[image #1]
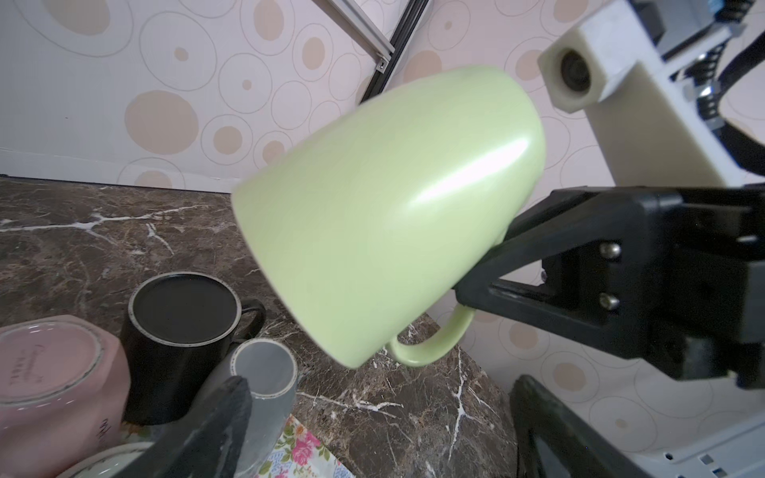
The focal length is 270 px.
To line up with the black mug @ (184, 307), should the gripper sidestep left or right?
Left.
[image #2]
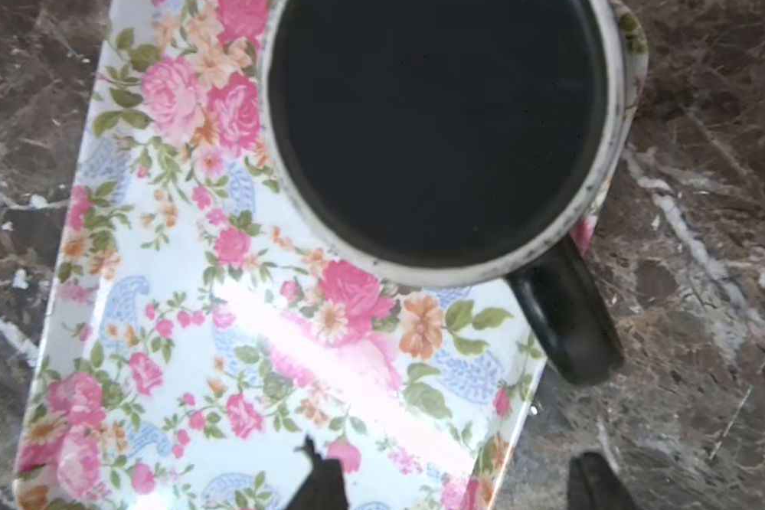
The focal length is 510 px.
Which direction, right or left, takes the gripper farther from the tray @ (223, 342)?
Right.
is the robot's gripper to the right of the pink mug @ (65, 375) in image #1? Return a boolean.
True
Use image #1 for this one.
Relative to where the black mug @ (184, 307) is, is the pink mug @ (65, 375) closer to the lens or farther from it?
Closer.
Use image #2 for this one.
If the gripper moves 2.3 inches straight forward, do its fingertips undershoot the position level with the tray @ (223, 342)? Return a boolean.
True
